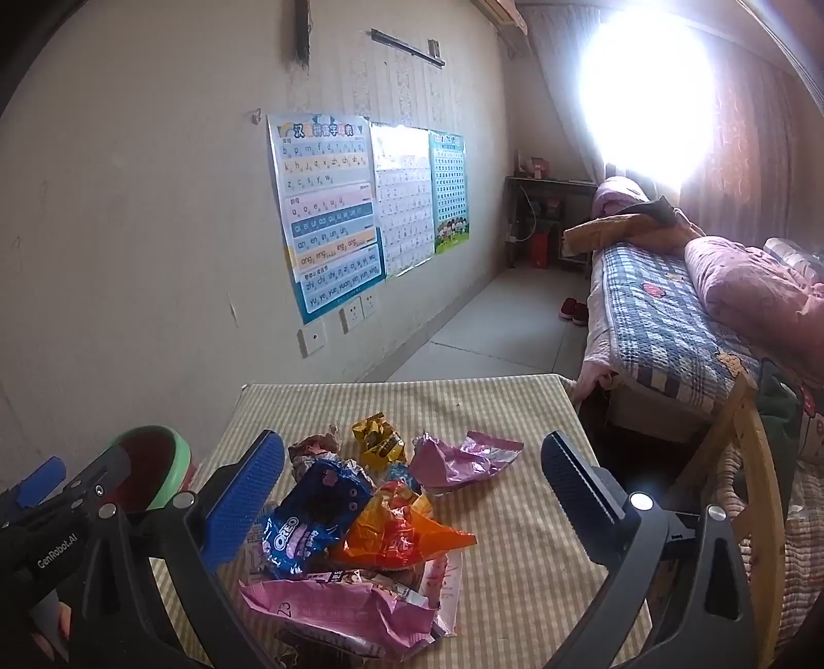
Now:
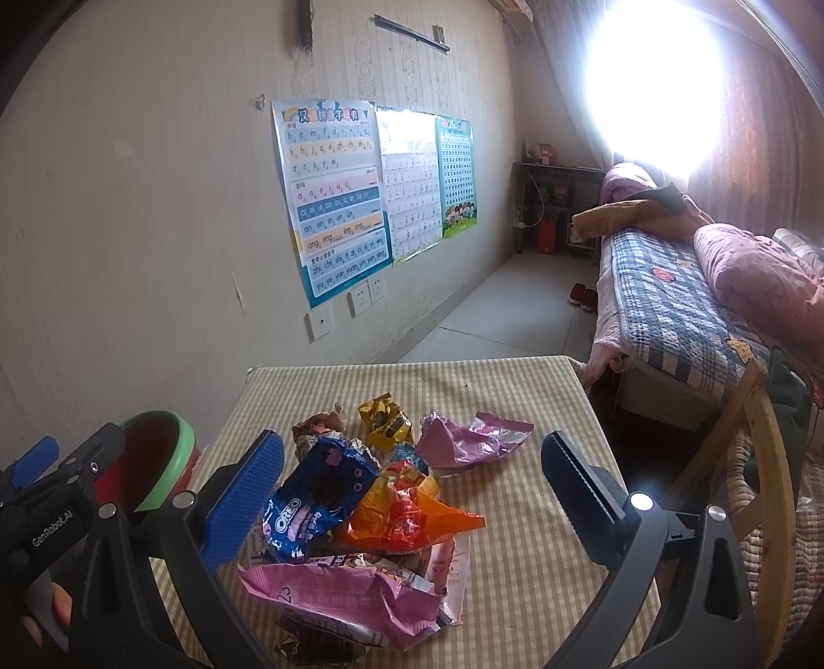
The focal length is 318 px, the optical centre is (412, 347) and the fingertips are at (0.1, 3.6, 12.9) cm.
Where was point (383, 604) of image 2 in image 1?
[380, 617]
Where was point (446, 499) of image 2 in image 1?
[438, 517]
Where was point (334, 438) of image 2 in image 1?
[330, 460]
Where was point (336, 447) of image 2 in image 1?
[331, 469]
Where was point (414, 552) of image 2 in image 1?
[408, 568]
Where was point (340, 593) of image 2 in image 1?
[338, 608]
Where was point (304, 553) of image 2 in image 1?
[302, 570]
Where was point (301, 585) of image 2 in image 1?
[300, 600]
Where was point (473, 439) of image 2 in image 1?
[464, 459]
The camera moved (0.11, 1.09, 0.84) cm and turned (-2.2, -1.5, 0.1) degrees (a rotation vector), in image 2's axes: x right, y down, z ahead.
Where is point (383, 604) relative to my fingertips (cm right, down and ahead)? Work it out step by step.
Match in image 1: (380, 617)
Lens distortion: too large to triangulate
Depth ≈ 14.7 cm
Right of the camera ≈ -1.7 cm
Down from the camera ≈ 15.8 cm
From the fingertips = (right, down, depth) - fingertips = (-1.7, 15.8, 14.7) - (0.1, 3.6, 12.9) = (-1.8, 12.2, 1.8) cm
Between the fingers? no
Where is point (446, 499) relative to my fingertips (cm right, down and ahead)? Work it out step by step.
Match in image 1: (438, 517)
Lens distortion: too large to triangulate
Depth ≈ 30.3 cm
Right of the camera ≈ 3.5 cm
Down from the camera ≈ 15.9 cm
From the fingertips = (right, down, depth) - fingertips = (3.5, 15.9, 30.3) - (0.1, 3.6, 12.9) = (3.4, 12.3, 17.4) cm
Between the fingers? no
